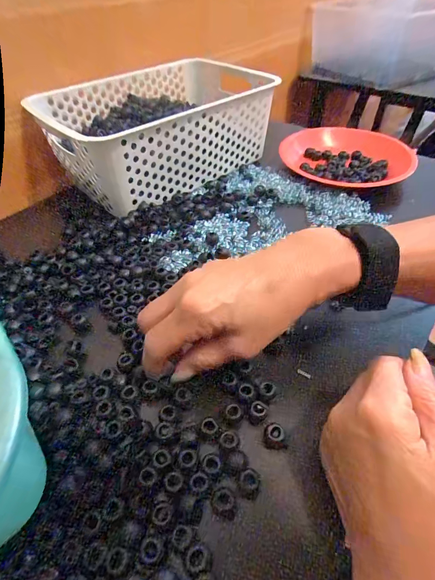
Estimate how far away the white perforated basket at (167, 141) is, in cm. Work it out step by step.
Opposite edges: (44, 135), (280, 77)
Real size ≈ 37.3 cm
Apparent size = √((280 − 44)² + (135 − 77)²) = 243 px
Focal length ≈ 320 px
Distance = focal length × real size / apparent size = 320 × 37.3 / 243 = 49.1 cm
